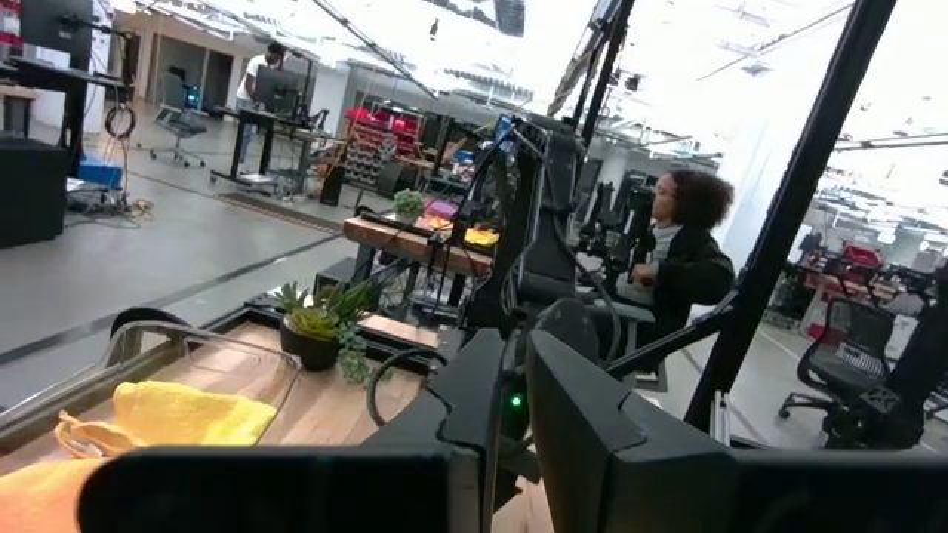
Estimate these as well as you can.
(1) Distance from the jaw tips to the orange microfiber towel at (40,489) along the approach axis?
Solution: 15.2cm ahead.
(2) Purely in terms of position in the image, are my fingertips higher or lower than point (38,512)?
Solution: The fingertips are higher in the image.
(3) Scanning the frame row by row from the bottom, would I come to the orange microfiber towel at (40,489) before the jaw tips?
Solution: Yes.
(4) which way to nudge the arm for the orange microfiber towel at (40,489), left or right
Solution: That's left.
